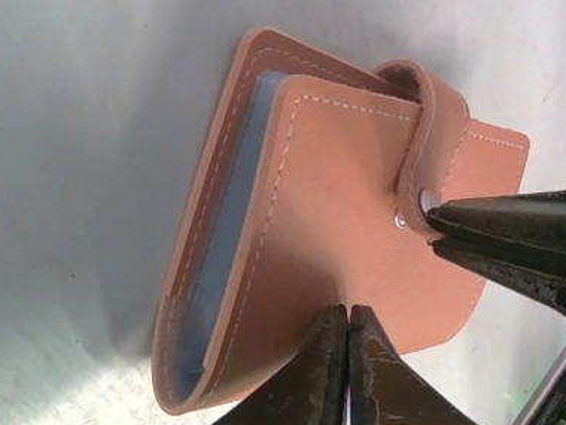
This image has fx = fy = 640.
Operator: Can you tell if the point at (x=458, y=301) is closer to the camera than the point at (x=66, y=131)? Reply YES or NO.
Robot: NO
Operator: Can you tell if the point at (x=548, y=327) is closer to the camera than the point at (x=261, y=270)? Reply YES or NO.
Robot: NO
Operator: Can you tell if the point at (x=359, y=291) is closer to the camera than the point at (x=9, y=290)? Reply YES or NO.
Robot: NO
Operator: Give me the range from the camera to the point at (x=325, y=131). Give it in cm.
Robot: 12.0 centimeters
